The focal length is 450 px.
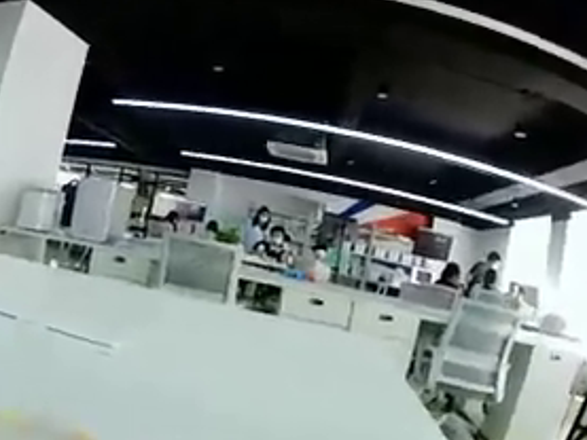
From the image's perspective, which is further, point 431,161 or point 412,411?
point 431,161

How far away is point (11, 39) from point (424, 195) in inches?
197.91

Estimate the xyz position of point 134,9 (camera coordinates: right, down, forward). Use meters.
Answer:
(-1.246, -1.876, 3.388)

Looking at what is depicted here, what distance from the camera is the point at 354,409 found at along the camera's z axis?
54.7cm

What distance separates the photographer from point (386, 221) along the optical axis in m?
5.683

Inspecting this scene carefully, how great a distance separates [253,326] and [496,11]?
117.69 inches

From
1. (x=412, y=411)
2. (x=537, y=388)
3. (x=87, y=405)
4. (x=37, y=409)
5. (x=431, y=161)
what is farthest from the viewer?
(x=431, y=161)

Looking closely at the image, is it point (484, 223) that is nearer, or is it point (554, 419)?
point (554, 419)

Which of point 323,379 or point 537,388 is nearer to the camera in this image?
point 323,379

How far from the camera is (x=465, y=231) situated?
591.4cm

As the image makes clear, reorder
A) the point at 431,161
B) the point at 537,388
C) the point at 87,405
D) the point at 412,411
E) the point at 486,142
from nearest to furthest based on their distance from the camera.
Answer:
the point at 87,405 → the point at 412,411 → the point at 537,388 → the point at 486,142 → the point at 431,161

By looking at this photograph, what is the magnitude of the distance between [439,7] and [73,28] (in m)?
3.249

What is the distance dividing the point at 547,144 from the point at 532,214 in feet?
4.983

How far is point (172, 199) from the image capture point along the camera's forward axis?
209.03 inches

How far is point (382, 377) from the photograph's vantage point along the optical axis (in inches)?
30.17

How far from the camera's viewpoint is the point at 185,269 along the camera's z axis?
2.525 metres

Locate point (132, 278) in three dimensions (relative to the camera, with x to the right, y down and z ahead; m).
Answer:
(-0.977, 0.348, 2.579)

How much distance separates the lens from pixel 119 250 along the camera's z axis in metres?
2.596

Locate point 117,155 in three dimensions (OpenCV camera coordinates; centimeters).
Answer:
(-219.0, -87.4, 534.6)

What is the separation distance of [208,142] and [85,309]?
4779mm

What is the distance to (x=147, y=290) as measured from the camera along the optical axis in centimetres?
116.0

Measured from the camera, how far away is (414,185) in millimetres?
5755

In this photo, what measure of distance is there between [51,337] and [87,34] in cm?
418.5
